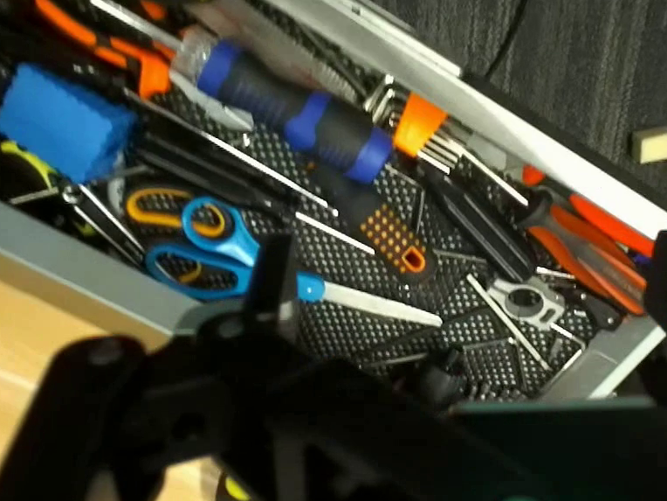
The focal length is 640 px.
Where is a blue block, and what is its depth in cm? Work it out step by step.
Pixel: (73, 107)
Opposite edges: (45, 161), (81, 86)
Size in pixels = sqrt((81 - 45)^2 + (161 - 86)^2) = 83 px
Actual size ≈ 5.0 cm
Distance from the camera = focal length * actual size / size in pixels = 640 * 5.0 / 83 = 38.6 cm
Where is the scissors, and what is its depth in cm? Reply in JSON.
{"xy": [221, 247], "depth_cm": 41.8}
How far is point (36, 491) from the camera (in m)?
0.076
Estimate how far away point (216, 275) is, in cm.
44.3
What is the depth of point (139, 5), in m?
0.371
